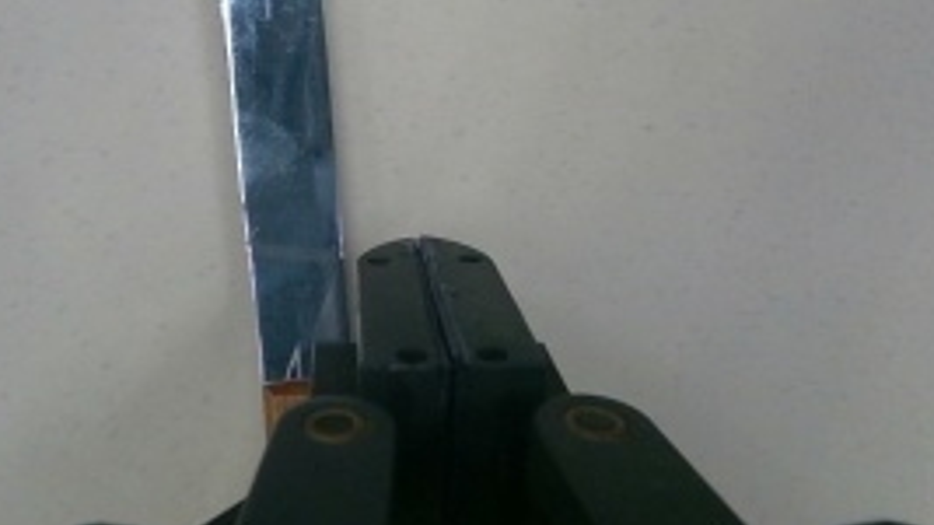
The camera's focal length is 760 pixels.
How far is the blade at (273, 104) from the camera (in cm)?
12.9
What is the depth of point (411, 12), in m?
0.132
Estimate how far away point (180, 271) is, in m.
0.127
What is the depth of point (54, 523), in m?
0.120
